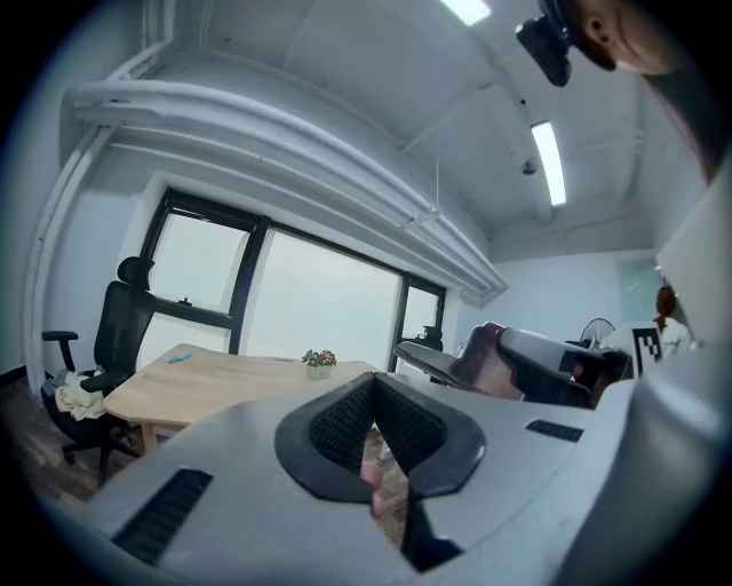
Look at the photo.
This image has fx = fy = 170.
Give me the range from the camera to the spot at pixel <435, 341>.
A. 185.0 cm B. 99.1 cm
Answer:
A.
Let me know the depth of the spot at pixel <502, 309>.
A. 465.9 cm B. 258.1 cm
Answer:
B.
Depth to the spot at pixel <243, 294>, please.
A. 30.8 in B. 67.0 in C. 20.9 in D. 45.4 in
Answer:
D.
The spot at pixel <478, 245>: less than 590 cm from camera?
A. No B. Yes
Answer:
B.
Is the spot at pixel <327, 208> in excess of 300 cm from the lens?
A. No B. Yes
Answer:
A.
